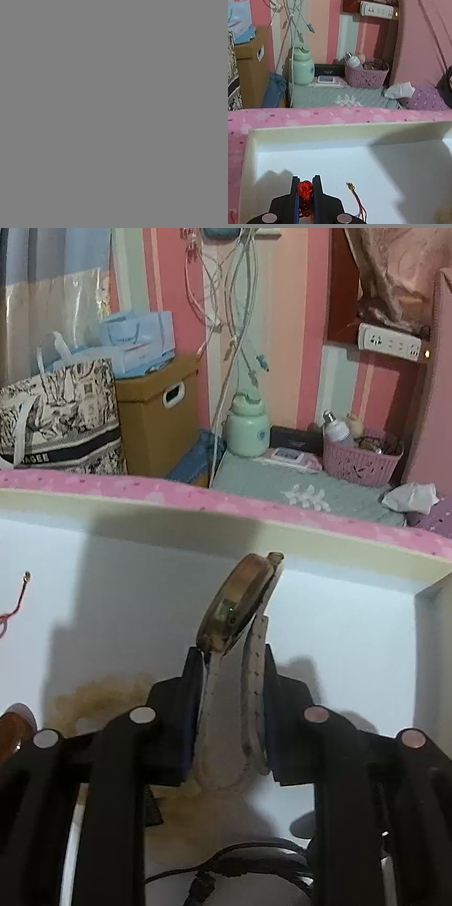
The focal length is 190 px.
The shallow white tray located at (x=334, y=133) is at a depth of 17 centimetres.
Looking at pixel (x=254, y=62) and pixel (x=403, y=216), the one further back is pixel (x=254, y=62).
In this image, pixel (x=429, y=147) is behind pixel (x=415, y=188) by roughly 4 centimetres.
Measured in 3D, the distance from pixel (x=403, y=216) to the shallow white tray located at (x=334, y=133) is 10 centimetres.
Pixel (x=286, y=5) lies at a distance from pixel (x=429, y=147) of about 73 centimetres.
